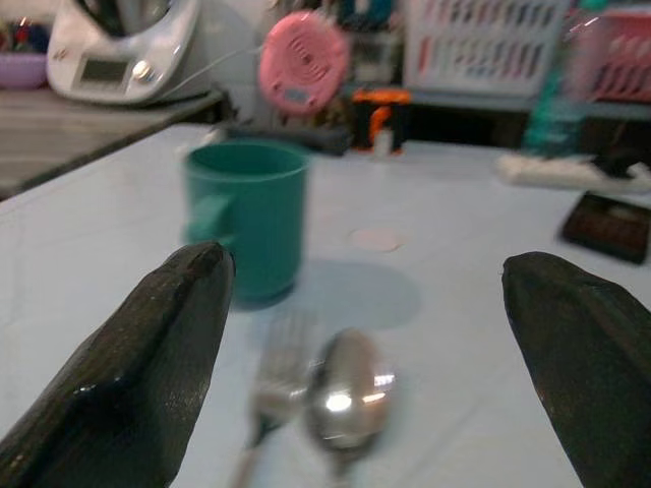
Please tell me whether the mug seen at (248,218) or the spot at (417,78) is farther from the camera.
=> The spot at (417,78)
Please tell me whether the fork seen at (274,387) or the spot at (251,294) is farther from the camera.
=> The spot at (251,294)
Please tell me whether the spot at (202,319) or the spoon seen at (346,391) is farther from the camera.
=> The spoon seen at (346,391)
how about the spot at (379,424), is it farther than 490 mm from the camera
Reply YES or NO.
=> NO
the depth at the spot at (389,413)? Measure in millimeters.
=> 212 mm
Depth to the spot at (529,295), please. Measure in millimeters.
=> 90 mm
